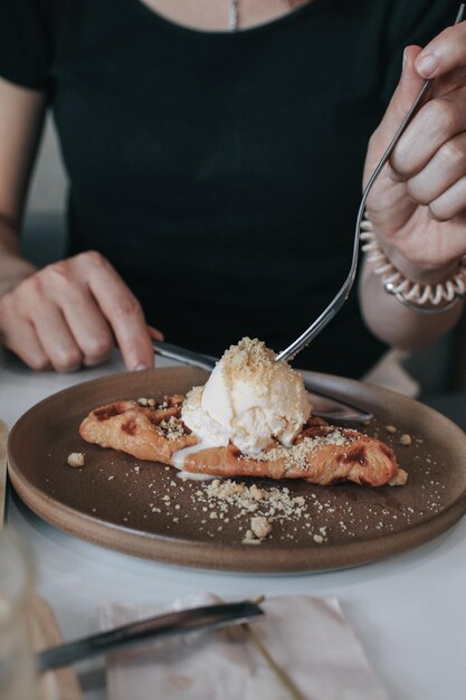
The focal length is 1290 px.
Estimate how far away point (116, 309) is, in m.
0.83
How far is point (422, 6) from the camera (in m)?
1.00
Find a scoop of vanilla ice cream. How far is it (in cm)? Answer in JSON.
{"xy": [248, 400], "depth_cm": 68.0}
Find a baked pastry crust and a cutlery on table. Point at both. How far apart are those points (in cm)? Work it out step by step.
Baked pastry crust: pixel (274, 462), depth ~ 65.7 cm
Cutlery on table: pixel (150, 632), depth ~ 51.9 cm
Offset across the image ~ 7.8 cm
Depth offset = 65.7 - 51.9 = 13.8 cm
Straight-line distance = sqrt(offset across the image**2 + depth offset**2) = sqrt(7.8**2 + 13.8**2) = 15.9 cm
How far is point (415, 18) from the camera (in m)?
1.00
